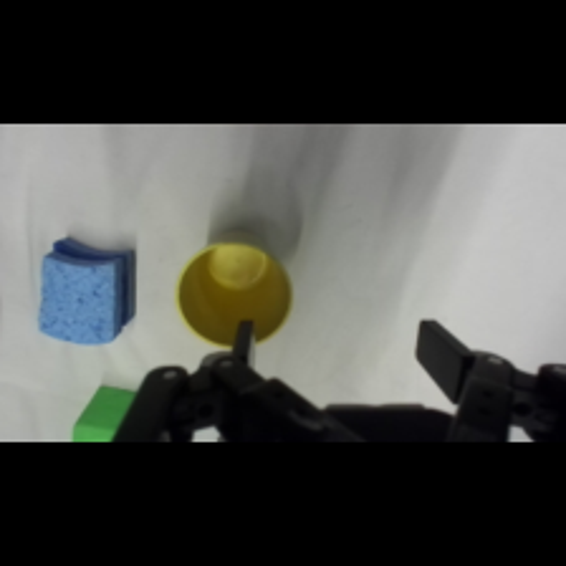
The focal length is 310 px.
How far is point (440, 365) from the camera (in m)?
0.130
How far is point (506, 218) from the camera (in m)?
0.283
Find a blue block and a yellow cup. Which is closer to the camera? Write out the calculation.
Blue block: pixel (87, 291), depth ≈ 23.5 cm
Yellow cup: pixel (236, 296), depth ≈ 27.5 cm
Depths: 23.5 < 27.5
Closer to the camera: blue block
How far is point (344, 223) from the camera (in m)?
0.272
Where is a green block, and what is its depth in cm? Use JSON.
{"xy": [104, 415], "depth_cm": 28.6}
